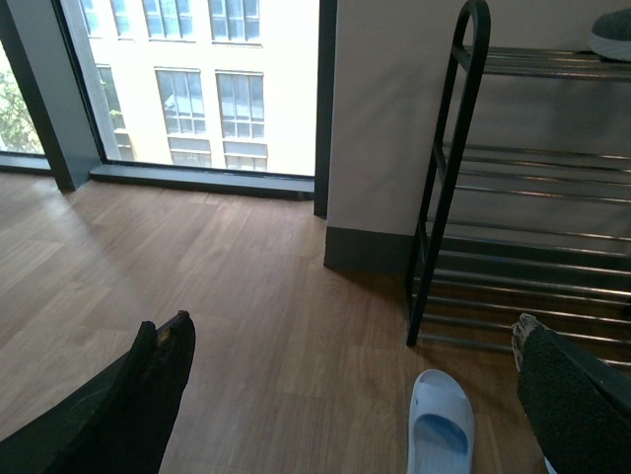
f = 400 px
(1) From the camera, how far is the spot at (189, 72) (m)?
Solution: 1.157 metres
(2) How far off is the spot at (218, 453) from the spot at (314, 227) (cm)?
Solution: 62.5 centimetres
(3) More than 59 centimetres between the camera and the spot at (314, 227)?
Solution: Yes
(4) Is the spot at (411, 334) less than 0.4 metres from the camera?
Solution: No
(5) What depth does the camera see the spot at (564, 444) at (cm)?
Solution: 8.0 centimetres
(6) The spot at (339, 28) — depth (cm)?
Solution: 58.9 centimetres
